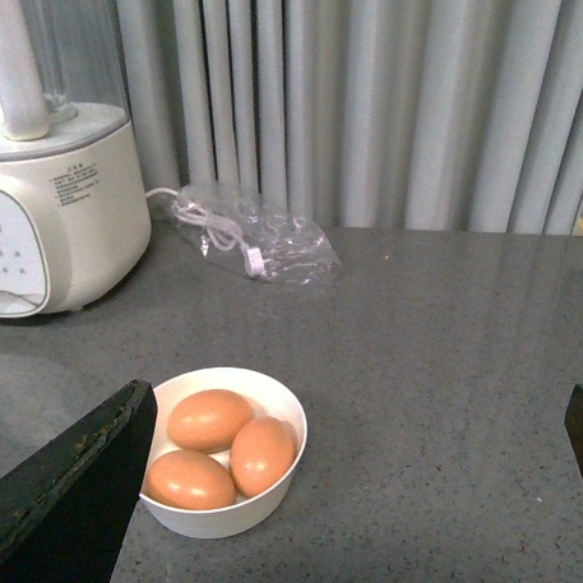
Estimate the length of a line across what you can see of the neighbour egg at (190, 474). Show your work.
Real size ≈ 3.6 cm
Edge pixels: (190, 450), (190, 509)
Apparent size = 509 - 450 = 59 px
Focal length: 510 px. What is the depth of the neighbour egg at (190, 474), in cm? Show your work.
Distance from the camera = focal length · real size / apparent size = 510 · 3.6 / 59 = 31.1 cm
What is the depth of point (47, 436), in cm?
37.7
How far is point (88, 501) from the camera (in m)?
0.078
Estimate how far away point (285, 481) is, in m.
0.304
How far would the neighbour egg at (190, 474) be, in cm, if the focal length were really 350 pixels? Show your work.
Distance from the camera = focal length · real size / apparent size = 350 · 3.6 / 59 = 21.4 cm
